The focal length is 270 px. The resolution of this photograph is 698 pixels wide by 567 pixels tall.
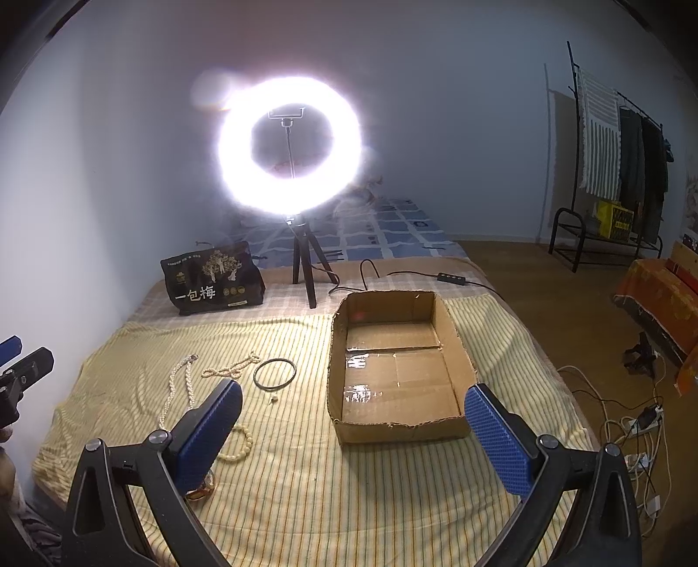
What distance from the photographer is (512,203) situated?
1.695 meters

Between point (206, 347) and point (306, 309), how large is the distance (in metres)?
0.227

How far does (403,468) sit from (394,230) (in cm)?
95.0

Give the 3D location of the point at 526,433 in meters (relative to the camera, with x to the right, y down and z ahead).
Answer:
(0.058, 0.043, 0.067)

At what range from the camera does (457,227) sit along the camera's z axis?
72.17 inches

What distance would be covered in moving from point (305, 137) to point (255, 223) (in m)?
0.935

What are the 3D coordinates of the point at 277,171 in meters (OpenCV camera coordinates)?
(-0.149, -0.266, 0.479)

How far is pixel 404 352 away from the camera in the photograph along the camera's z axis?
424mm

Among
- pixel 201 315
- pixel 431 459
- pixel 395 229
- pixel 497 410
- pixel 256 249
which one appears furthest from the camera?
pixel 395 229

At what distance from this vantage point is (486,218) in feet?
5.837

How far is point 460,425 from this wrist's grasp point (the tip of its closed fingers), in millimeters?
201

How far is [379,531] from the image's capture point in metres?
0.199

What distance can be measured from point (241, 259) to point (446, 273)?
504mm

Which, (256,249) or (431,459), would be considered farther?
(256,249)

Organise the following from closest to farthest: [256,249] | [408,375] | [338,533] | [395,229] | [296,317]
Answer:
[338,533] → [408,375] → [296,317] → [256,249] → [395,229]

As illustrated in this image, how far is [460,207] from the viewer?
5.732ft

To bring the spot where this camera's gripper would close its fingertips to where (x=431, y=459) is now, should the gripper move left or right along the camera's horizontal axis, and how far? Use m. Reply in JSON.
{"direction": "right", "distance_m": 0.092}

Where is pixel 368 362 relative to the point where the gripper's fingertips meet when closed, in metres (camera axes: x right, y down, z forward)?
(0.025, 0.055, 0.282)

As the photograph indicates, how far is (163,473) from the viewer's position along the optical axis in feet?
0.154

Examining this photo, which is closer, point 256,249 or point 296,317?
point 296,317

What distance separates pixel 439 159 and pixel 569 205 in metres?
1.273

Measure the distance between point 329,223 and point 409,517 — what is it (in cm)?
118.0

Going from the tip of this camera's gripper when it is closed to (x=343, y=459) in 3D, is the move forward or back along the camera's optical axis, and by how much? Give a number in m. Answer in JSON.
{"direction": "forward", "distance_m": 0.149}

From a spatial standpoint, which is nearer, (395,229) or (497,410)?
(497,410)

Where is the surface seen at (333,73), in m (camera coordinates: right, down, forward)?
(-0.116, -1.484, 1.254)

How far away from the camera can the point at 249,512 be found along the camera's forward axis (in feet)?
0.708

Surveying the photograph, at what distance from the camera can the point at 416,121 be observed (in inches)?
56.26
